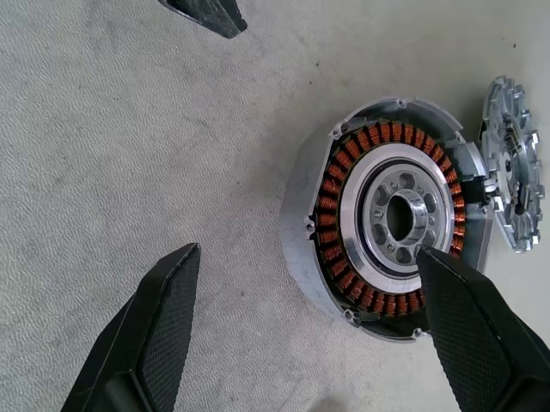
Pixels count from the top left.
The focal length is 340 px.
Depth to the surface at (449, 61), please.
211 millimetres.
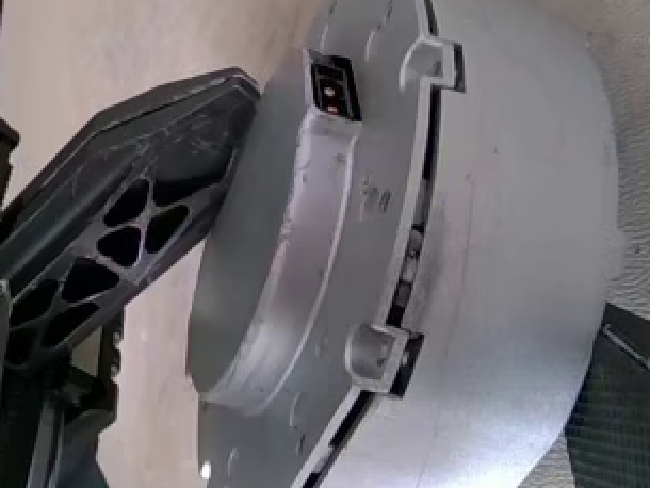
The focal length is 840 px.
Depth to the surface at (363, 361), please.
88 millimetres.
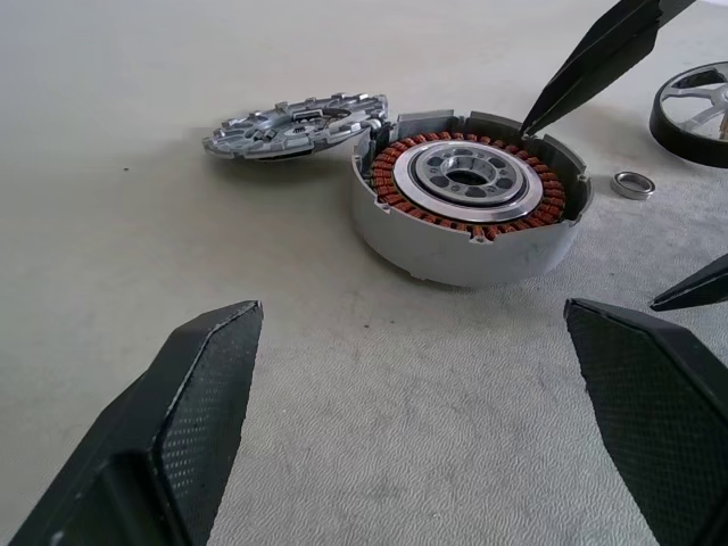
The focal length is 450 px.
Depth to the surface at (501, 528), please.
125 millimetres.
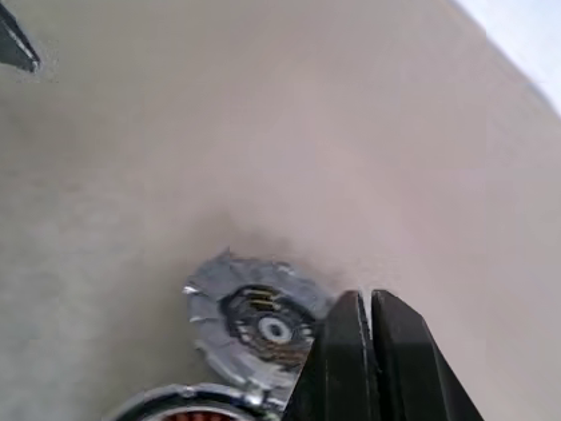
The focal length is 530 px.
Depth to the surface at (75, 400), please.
192 millimetres.
